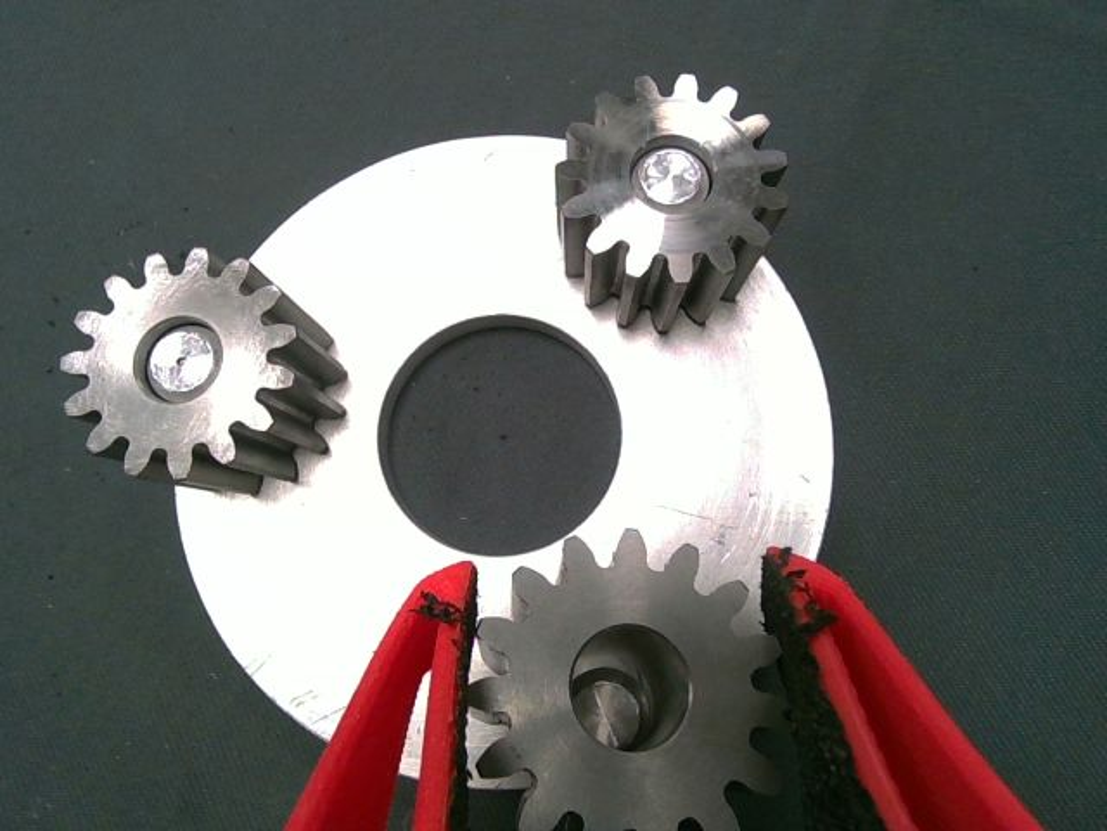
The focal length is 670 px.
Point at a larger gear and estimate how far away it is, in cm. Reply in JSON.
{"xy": [625, 693], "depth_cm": 10.6}
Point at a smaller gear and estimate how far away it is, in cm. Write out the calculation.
Position in the image: (210, 371)
Endpoints: (184, 483), (224, 265)
Size in pixels = √((224 − 184)² + (483 − 265)²) = 222 px
True size ≈ 3.9 cm
Depth = focal length × true size ÷ size in pixels = 670 × 3.9 ÷ 222 = 11.8 cm
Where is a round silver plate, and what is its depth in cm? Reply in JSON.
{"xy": [436, 238], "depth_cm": 14.6}
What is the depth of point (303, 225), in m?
0.147
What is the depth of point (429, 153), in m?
0.151
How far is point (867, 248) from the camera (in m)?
0.154
